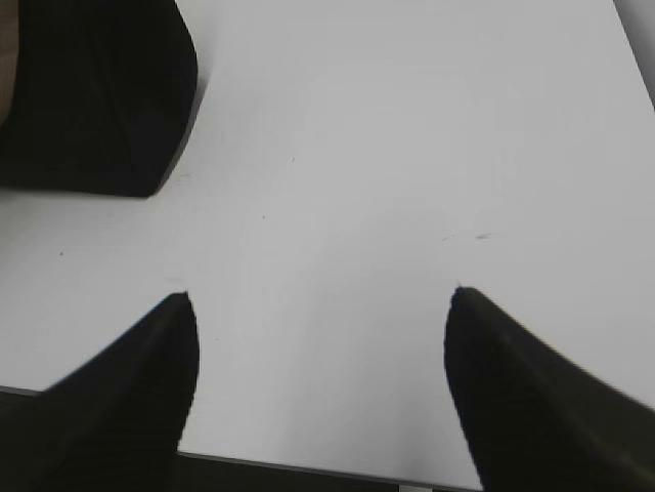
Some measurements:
### At which pixel can you see the bare white table, and how far away, in cm?
(409, 154), 43.9 centimeters

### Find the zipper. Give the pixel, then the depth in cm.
I'd need a view that shows the zipper, and this one doesn't.

### The spot at pixel (271, 335) is how far from the camera (cm)?
The spot at pixel (271, 335) sits about 34.9 centimeters away.

### How far does the camera sit from the spot at pixel (89, 463) (cm)?
About 6.7 centimeters.

